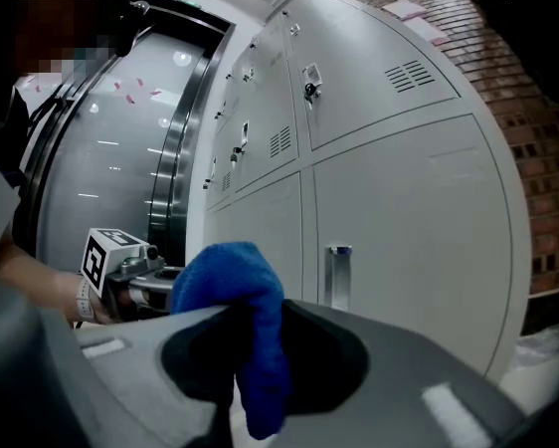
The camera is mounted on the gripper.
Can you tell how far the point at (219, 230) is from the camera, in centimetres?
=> About 54.7 centimetres.
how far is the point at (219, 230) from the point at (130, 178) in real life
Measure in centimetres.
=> About 63.8 centimetres.
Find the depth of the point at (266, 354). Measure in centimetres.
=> About 8.3 centimetres.
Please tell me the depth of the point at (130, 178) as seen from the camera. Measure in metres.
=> About 0.580 metres.
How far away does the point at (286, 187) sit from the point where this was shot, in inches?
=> About 12.3 inches.
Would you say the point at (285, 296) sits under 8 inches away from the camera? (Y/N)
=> N.
